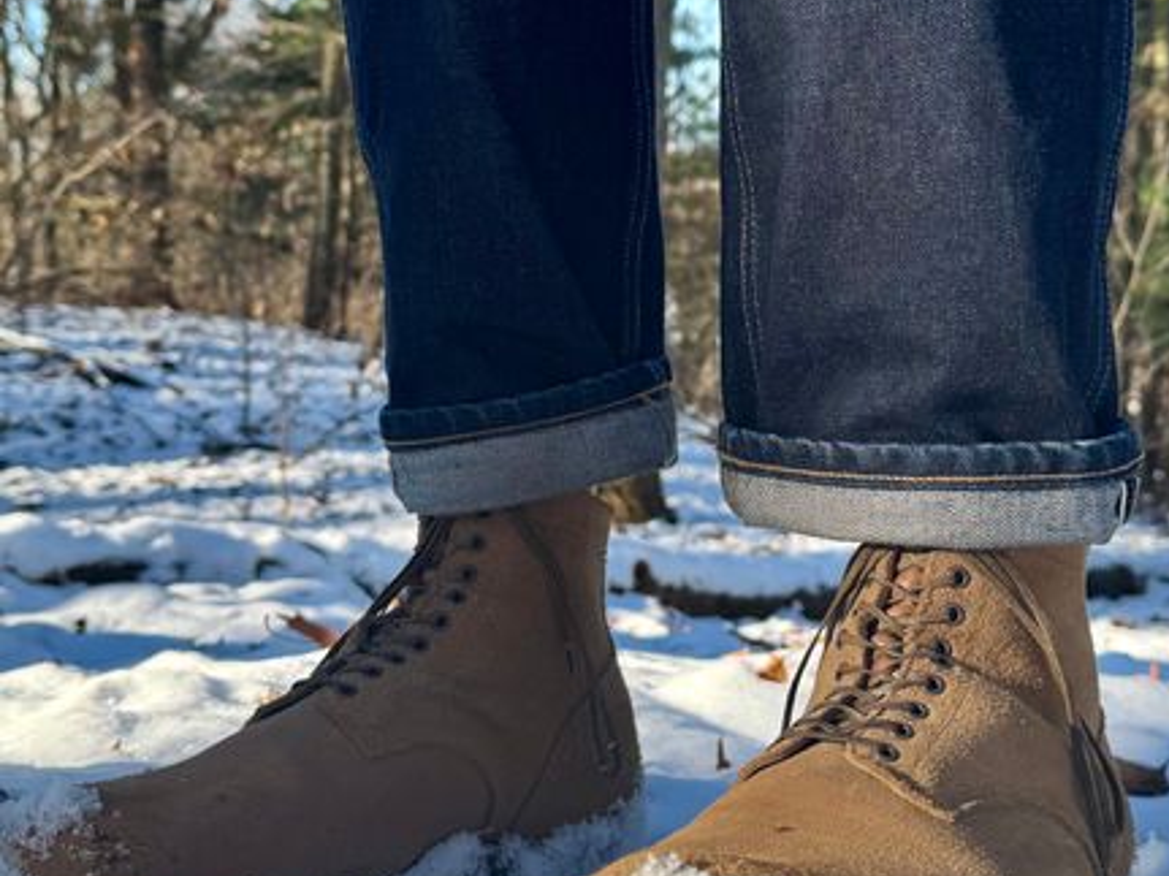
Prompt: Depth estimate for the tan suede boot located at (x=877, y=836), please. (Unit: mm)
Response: 985

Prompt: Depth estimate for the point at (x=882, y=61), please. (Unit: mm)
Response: 1032

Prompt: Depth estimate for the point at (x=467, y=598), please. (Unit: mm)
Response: 1202

